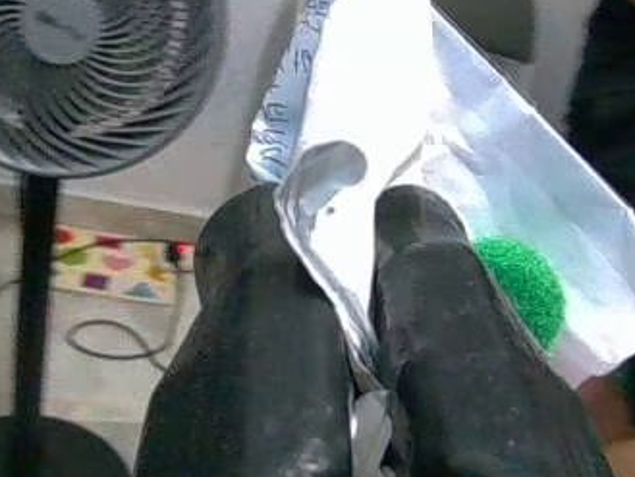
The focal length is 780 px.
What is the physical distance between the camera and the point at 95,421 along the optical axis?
3.718ft

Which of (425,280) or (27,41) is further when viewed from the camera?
(27,41)

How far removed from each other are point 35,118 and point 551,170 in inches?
22.65

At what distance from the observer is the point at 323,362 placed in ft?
0.210

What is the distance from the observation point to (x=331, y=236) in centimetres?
7.5

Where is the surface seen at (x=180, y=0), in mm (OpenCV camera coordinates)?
(-112, -192, 613)

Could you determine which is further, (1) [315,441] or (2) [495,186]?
(2) [495,186]

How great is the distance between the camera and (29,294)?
816 mm

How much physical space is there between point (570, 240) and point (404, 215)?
0.141ft

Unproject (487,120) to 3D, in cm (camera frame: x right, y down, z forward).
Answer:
(2.5, -1.7, 11.6)

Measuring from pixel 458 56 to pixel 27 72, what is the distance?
56.1 centimetres

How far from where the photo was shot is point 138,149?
642 millimetres

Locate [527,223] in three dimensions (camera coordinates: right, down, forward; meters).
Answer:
(0.031, -0.002, 0.118)

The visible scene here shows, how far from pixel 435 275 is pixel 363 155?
0.061 feet

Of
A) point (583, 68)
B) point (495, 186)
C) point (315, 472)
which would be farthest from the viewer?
point (583, 68)

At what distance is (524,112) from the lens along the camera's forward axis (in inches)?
4.50

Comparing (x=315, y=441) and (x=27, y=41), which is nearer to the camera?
(x=315, y=441)

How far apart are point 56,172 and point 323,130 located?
0.595m

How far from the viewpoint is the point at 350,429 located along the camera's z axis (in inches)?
2.50

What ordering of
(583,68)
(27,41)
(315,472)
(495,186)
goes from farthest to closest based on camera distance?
(583,68) → (27,41) → (495,186) → (315,472)

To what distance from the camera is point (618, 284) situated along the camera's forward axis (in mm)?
116

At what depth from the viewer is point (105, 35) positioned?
0.599 meters

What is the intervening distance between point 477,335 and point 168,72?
59.6 cm
